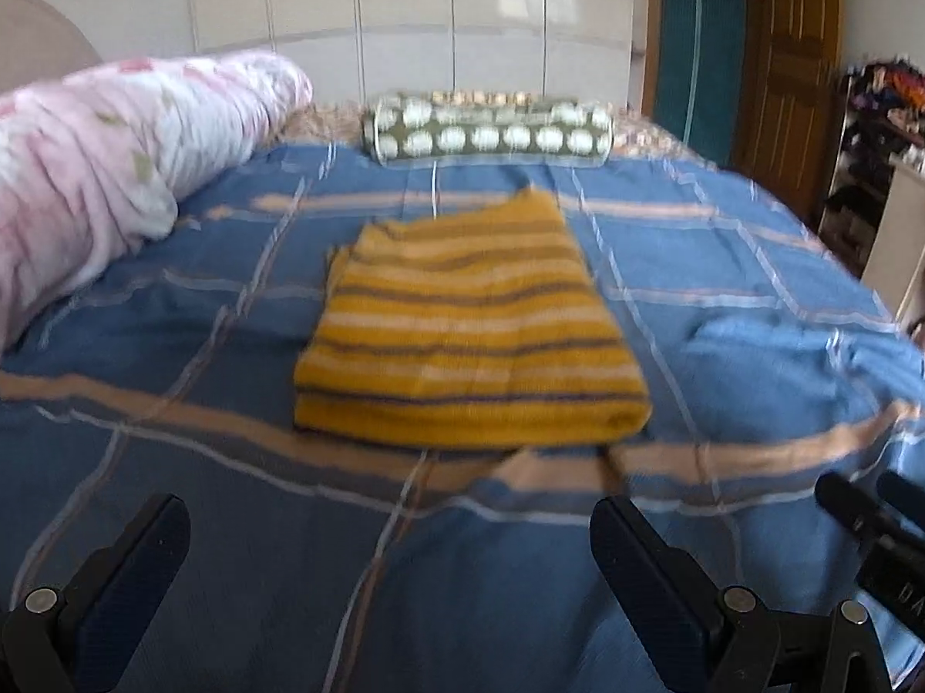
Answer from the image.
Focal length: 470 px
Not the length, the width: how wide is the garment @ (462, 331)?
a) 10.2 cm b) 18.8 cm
b
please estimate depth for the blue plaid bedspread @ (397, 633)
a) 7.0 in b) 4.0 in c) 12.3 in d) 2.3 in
a
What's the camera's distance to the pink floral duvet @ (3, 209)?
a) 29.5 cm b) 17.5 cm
a
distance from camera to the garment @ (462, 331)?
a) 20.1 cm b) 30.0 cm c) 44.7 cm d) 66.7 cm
b
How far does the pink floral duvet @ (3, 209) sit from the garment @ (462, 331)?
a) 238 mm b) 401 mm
b
